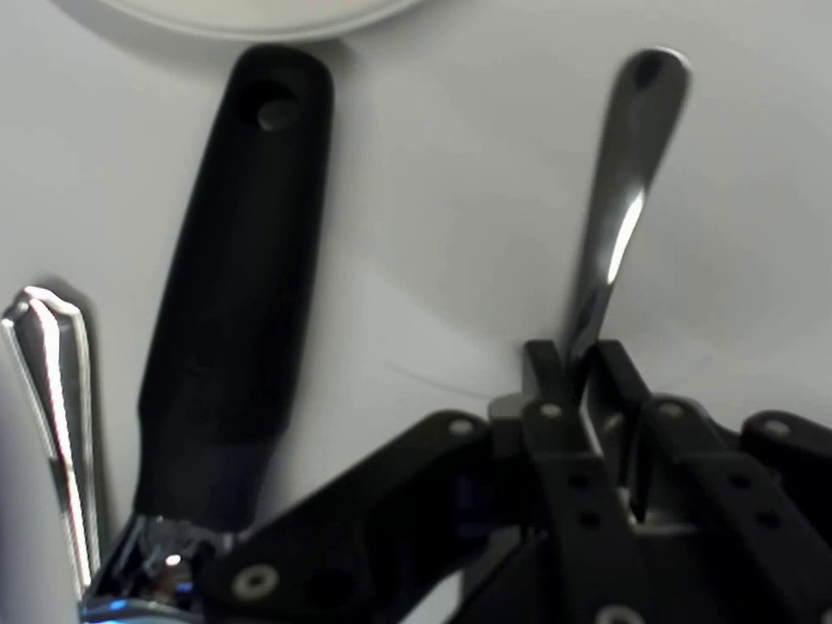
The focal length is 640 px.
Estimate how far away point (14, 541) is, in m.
0.180
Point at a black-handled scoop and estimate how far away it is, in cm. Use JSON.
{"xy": [230, 330], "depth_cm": 15.2}
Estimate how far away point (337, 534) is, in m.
0.093
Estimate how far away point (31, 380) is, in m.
0.170
